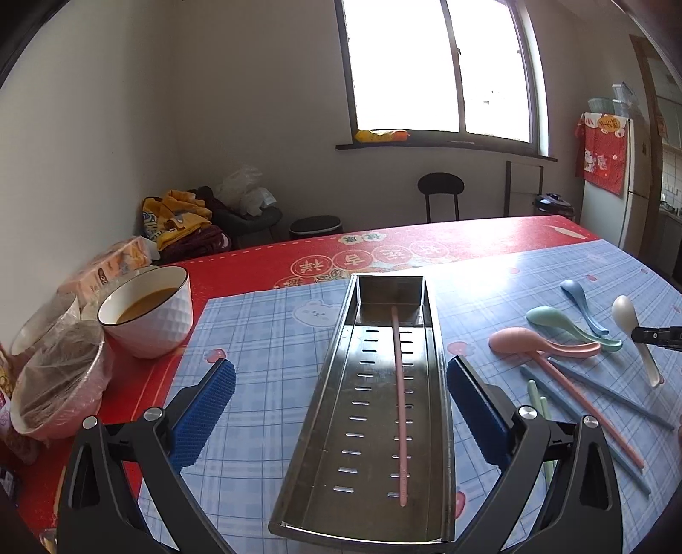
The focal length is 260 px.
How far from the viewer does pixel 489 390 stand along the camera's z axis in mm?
76

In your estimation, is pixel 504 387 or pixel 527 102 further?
pixel 527 102

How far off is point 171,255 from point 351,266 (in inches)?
20.32

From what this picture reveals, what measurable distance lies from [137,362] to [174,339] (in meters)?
0.07

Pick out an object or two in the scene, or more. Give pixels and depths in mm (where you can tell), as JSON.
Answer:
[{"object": "carton", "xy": [115, 268], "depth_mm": 438}, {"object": "black chair", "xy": [440, 188], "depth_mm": 1182}, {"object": "blue spoon", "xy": [574, 294]}, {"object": "long perforated steel tray", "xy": [430, 323], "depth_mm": 244}, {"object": "green spoon", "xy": [553, 317], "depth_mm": 235}, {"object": "pink spoon", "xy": [523, 342], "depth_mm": 217}]

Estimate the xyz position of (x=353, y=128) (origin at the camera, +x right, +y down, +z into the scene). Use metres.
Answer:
(0.067, -0.743, 1.100)

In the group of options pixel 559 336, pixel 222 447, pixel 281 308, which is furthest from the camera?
pixel 281 308

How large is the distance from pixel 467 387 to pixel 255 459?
0.555ft

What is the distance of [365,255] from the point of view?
0.47 meters

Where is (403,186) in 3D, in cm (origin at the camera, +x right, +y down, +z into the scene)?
(32.2, -49.1, 123.5)

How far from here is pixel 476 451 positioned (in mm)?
148

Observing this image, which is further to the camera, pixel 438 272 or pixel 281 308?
pixel 438 272

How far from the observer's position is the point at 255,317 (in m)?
0.33

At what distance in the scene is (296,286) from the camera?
0.40 metres

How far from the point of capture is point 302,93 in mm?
980

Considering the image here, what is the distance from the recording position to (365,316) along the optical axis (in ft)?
1.02

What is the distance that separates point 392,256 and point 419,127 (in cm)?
118.8

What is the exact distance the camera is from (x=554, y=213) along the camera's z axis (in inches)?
40.39
